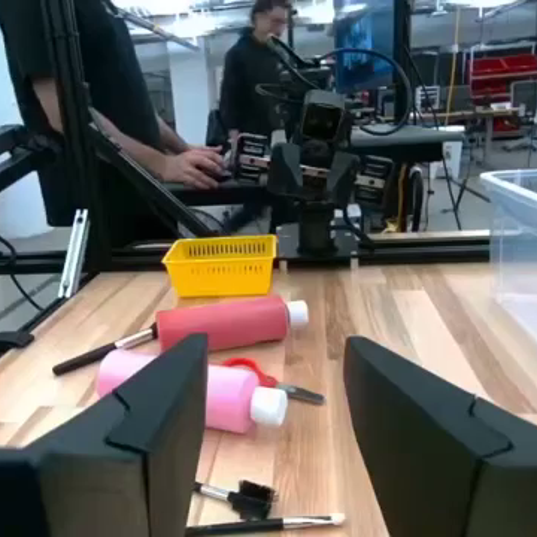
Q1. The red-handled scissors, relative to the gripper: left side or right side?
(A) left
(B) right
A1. B

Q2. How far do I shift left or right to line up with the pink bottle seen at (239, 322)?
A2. 0.005 m to the left

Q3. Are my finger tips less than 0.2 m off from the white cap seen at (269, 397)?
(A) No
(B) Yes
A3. A

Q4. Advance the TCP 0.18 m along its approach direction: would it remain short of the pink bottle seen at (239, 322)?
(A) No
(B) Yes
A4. B

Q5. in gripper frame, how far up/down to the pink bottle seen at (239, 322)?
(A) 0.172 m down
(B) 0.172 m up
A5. A

